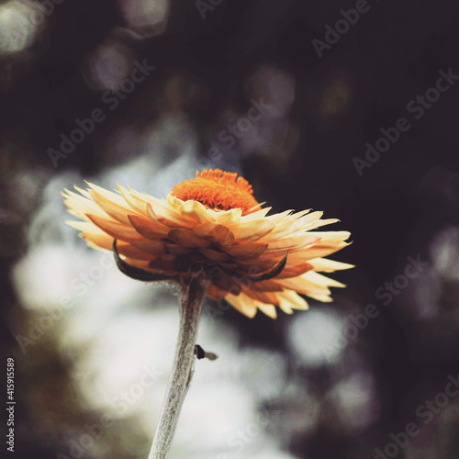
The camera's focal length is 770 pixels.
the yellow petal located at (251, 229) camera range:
0.131 metres.
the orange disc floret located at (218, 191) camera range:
0.148 metres.
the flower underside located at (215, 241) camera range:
0.135 metres.
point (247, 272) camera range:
0.142 metres.
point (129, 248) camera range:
0.144 metres.
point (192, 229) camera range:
0.134 metres.
